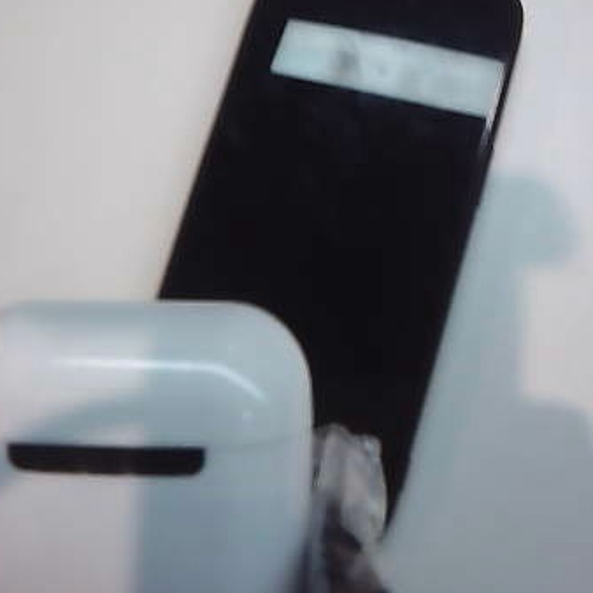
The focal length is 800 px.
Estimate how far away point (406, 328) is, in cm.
21.6
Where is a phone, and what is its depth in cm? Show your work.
Position in the image: (330, 209)
Edges: (197, 177), (464, 247)
Size in the image = sqrt((464 - 197)^2 + (247 - 177)^2) = 276 px
Real size ≈ 8.0 cm
Depth = focal length * real size / size in the image = 800 * 8.0 / 276 = 23.2 cm
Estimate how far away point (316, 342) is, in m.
0.221
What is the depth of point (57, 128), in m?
0.273
